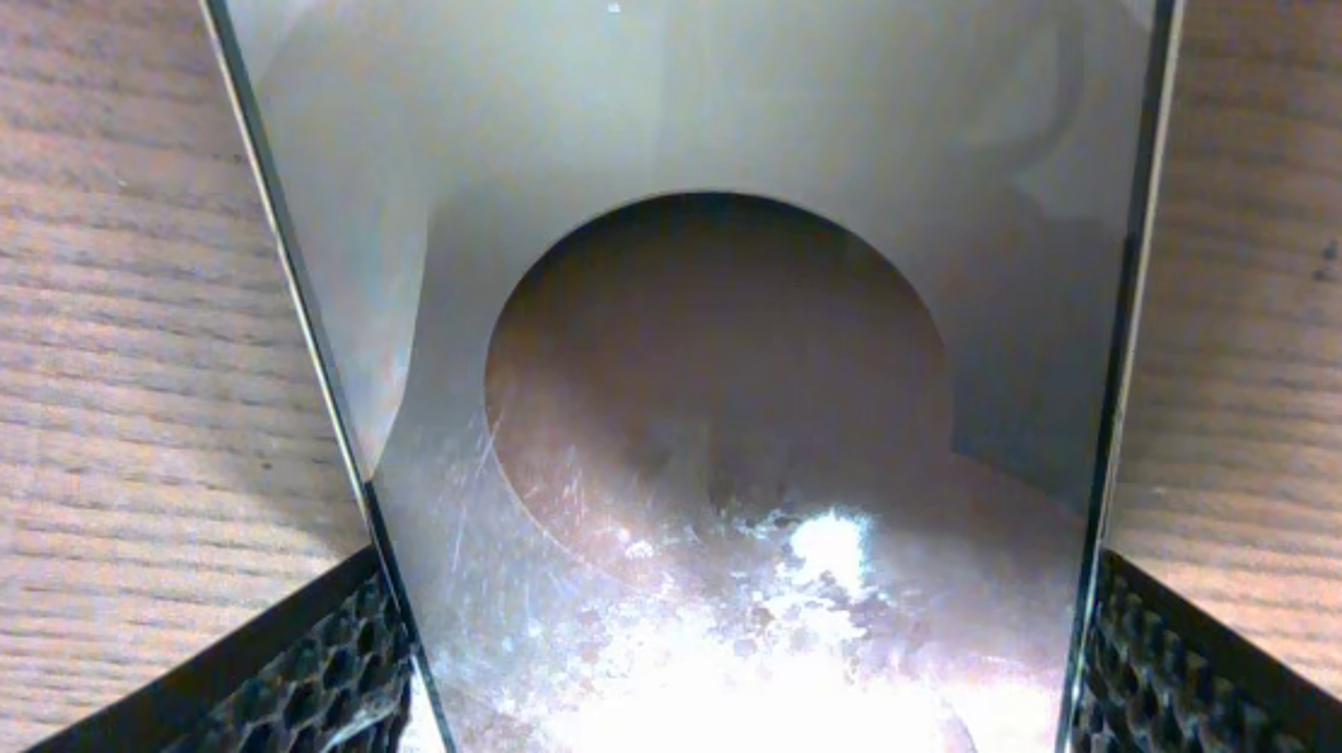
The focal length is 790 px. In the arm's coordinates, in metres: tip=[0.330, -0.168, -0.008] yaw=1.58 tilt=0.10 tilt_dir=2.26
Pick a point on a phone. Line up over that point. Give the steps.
Phone: at (705, 141)
Spot straight below the gripper: (735, 597)
Offset right in the image: about -0.002 m
Offset up in the image: about 0.055 m
Image right, in the arm's axes = (cos(yaw), sin(yaw)) = (cos(1.58), sin(1.58)) = (-0.009, 1.000)
Image up, in the arm's axes = (-sin(yaw), cos(yaw)) = (-1.000, -0.009)
Move = offset right * image right + offset up * image up = -0.002 * (-0.009, 1.000) + 0.055 * (-1.000, -0.009) = (-0.055, -0.002) m
Goal = tip + move = (0.330, -0.168) + (-0.055, -0.002) = (0.275, -0.170) m
Distance to move = sqrt((-0.055)^2 + (-0.002)^2) = 0.055 m
Lined up to begin with (within 0.02 m)? 0.055 >= 0.02, so no
